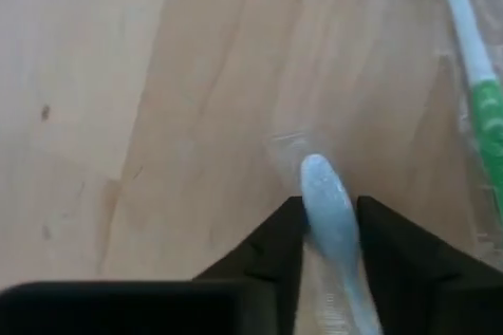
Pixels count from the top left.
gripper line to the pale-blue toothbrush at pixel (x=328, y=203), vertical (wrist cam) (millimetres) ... up by 8
